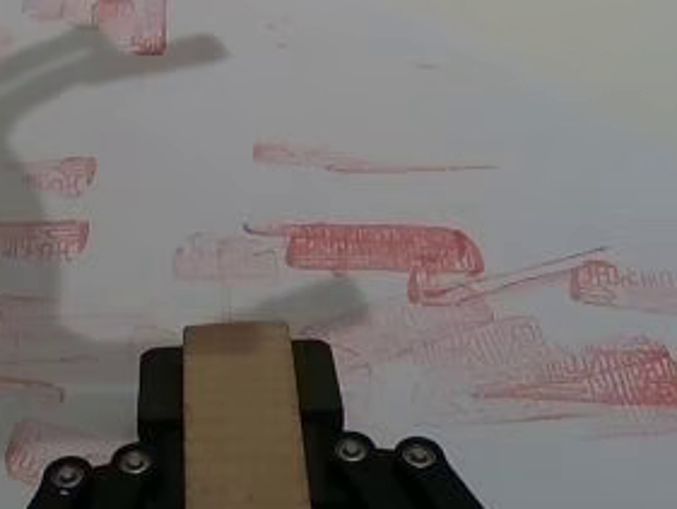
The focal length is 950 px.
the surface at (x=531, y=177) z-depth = 24 centimeters
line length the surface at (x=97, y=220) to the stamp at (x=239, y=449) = 9 centimeters
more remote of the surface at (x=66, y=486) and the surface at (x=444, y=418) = the surface at (x=444, y=418)
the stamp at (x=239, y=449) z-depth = 14 centimeters
